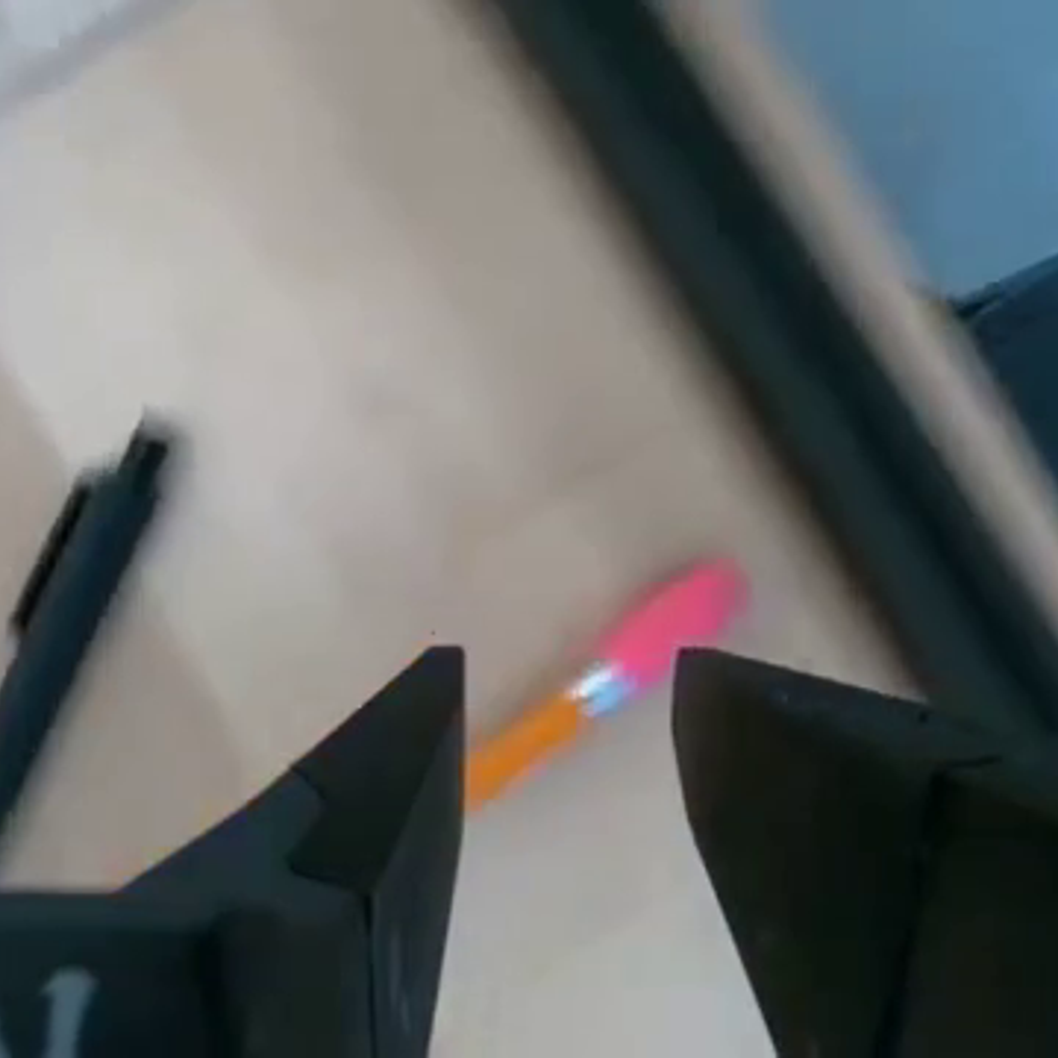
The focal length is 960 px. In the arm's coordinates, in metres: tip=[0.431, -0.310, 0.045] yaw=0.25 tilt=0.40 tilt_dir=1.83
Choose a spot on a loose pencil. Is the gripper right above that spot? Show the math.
Loose pencil: at (598, 683)
Where the gripper would land: (549, 649)
Offset right in the image ≈ 0.008 m
Offset up in the image ≈ -0.006 m
Image right, in the arm's axes = (cos(yaw), sin(yaw)) = (cos(0.25), sin(0.25)) = (0.969, 0.247)
Image up, in the arm's axes = (-sin(yaw), cos(yaw)) = (-0.247, 0.969)
Move = offset right × image right + offset up × image up = 0.008 × (0.969, 0.247) + (-0.006) × (-0.247, 0.969) = (0.009, -0.004) m
Goal = tip + move = (0.431, -0.310) + (0.009, -0.004) = (0.440, -0.314) m
Length of the move = √(0.009² + (-0.004)²) = 0.010 m
Lined up (within 0.02 m)? 0.010 < 0.02, so yes
